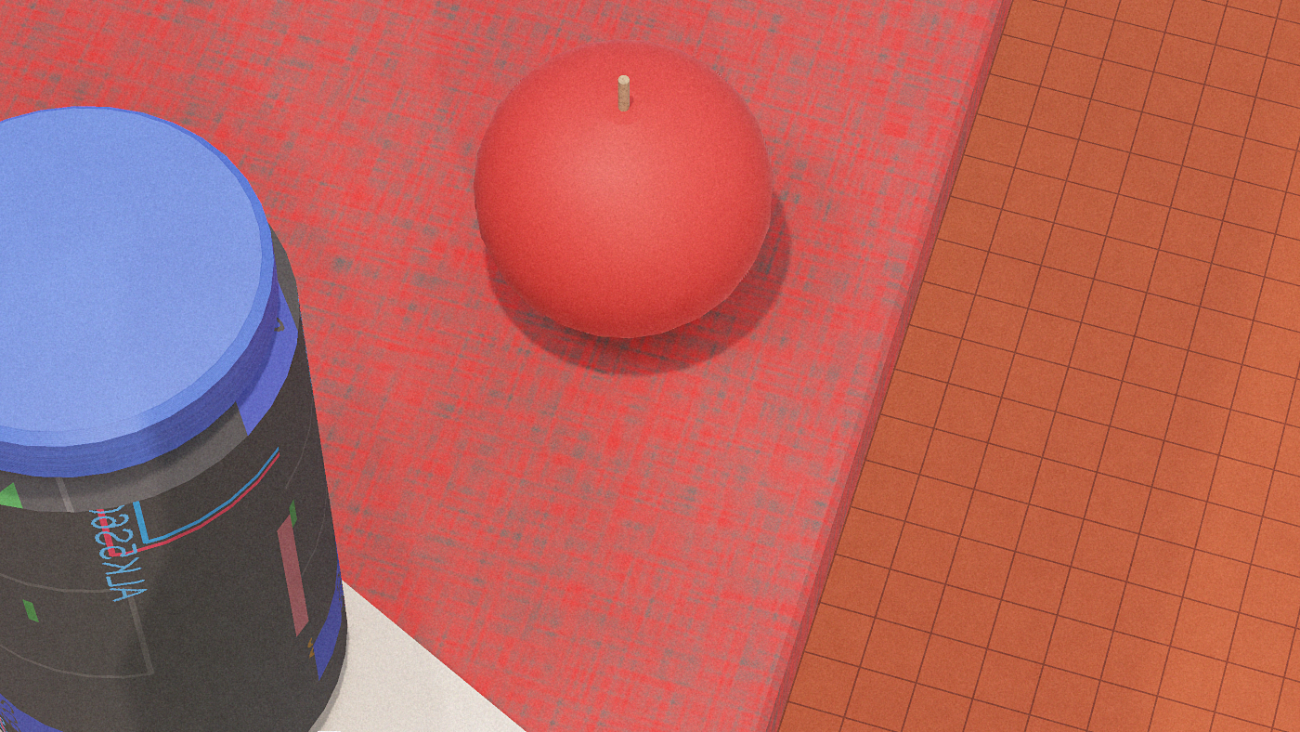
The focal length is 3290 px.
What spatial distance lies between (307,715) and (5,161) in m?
0.16

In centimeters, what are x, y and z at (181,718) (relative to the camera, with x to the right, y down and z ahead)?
(-9.6, 7.2, 67.5)

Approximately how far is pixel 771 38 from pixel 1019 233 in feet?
2.42

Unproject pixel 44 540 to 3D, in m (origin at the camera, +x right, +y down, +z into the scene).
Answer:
(-0.112, 0.032, 0.608)

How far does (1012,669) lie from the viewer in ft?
4.69

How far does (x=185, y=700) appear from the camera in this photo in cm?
67.0

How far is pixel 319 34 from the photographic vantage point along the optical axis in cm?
82.6

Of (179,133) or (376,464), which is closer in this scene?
(179,133)

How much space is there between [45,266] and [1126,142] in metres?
1.04

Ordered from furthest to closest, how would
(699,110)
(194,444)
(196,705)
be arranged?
(699,110)
(196,705)
(194,444)

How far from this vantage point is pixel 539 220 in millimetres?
735

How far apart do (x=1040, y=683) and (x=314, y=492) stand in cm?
80.9

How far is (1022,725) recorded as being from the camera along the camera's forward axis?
141.5 cm

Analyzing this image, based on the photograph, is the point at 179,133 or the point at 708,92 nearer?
the point at 179,133

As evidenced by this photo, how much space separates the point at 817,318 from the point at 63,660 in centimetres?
21.5

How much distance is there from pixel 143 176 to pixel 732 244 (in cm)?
17.2

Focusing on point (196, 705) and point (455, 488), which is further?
point (455, 488)

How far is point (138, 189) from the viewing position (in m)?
0.61

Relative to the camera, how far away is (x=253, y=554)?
0.64 meters

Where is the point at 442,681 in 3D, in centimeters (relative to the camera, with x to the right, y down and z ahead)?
(-4.6, 7.0, 73.0)

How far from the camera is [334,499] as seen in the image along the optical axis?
75.6 centimetres

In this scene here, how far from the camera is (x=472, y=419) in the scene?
0.77m

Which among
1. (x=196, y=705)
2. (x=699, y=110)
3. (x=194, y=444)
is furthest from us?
(x=699, y=110)
